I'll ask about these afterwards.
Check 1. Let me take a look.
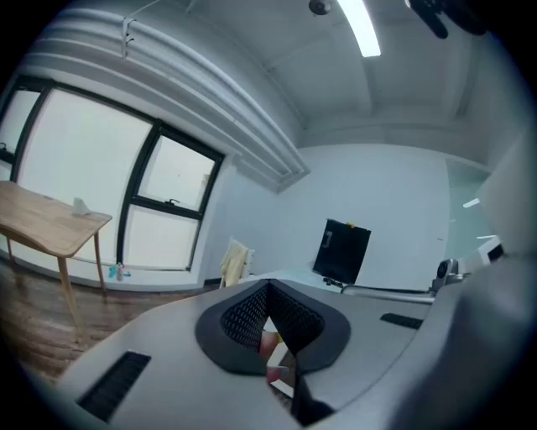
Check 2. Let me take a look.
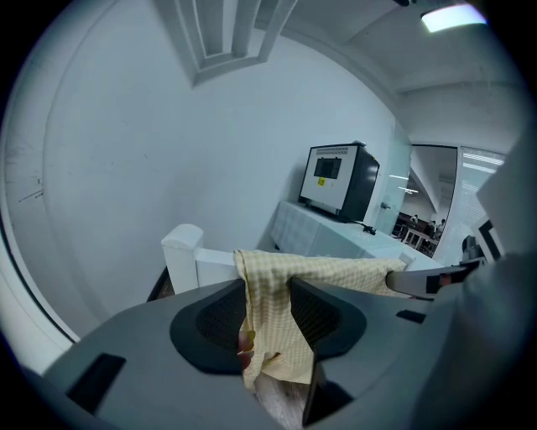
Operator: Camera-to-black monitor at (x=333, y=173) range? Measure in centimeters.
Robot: 74 cm
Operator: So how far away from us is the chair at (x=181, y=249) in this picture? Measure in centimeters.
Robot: 8 cm
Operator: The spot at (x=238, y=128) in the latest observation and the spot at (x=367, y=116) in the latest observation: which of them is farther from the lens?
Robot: the spot at (x=367, y=116) in the latest observation
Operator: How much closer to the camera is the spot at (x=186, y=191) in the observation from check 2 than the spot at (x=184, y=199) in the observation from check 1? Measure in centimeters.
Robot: 49 cm
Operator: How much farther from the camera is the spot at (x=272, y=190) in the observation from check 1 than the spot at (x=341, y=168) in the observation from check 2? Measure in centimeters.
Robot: 148 cm
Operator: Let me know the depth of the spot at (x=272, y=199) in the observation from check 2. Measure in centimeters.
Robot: 114 cm
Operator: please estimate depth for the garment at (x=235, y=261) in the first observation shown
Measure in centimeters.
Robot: 96 cm
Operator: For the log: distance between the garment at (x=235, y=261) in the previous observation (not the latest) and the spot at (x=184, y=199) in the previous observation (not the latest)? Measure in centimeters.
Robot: 108 cm
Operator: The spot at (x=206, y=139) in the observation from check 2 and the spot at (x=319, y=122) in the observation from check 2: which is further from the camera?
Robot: the spot at (x=319, y=122) in the observation from check 2
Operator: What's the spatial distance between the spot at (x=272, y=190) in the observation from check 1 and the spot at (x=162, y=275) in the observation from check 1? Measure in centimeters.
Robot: 206 cm
